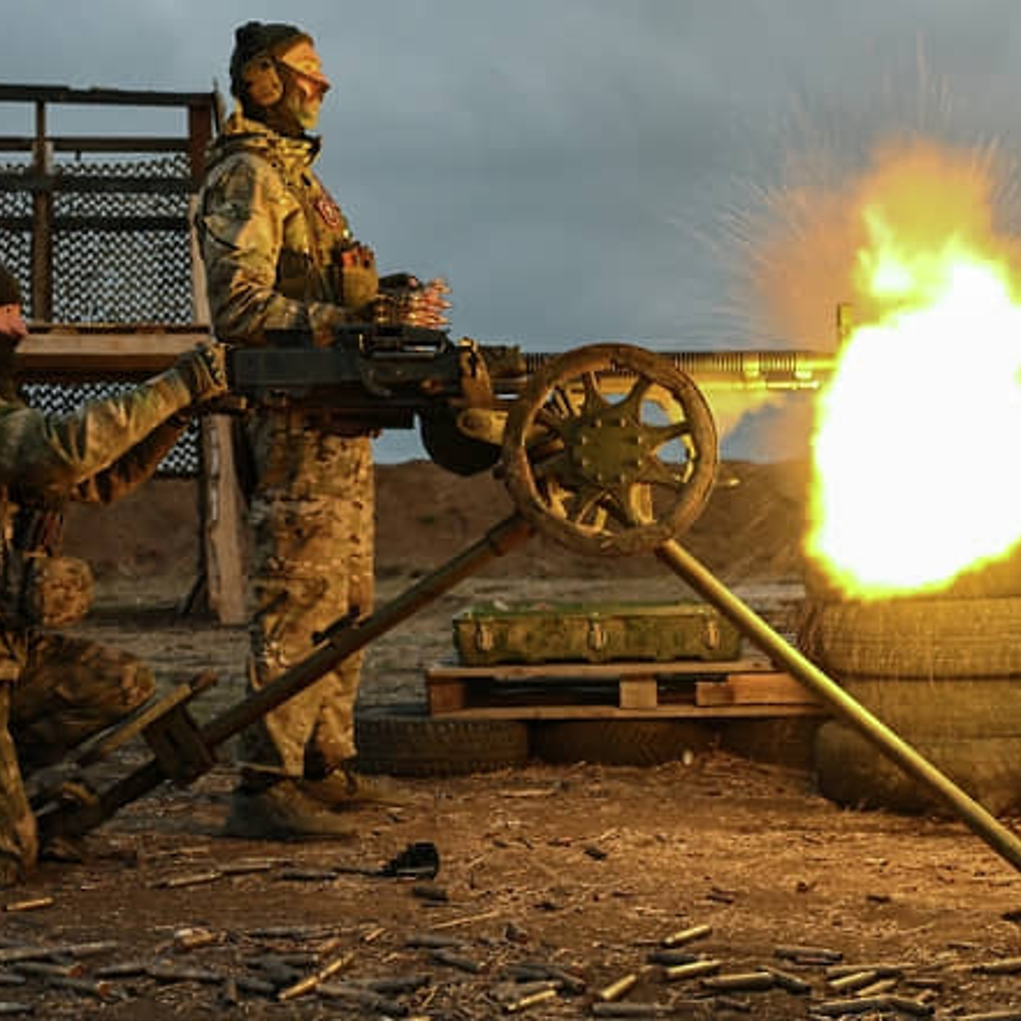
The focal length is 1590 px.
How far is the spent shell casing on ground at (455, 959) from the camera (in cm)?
435.9
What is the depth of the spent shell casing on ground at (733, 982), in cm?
414.1
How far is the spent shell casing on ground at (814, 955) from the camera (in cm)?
437.5
